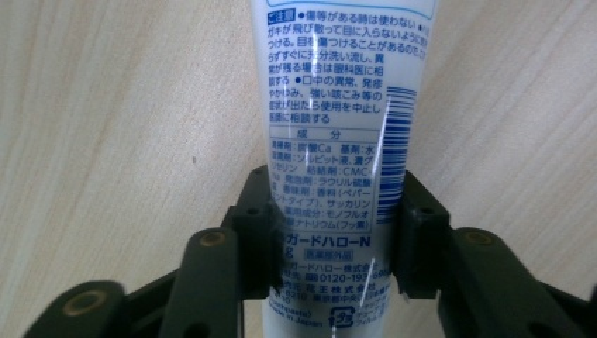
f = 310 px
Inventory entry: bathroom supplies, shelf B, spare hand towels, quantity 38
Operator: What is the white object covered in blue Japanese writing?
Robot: It's a tube of toothpaste.
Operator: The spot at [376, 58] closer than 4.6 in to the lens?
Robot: yep
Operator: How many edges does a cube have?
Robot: Twelve edges
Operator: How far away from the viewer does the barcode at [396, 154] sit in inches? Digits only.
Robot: 2.7
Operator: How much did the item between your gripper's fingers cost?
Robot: I can't tell its price from the photo.
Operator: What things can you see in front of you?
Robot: I can see a white tube with blue Japanese print, my black gripper fingers, and a pale wood-grain surface.
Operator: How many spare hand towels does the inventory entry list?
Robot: The entry lists 38 spare hand towels.
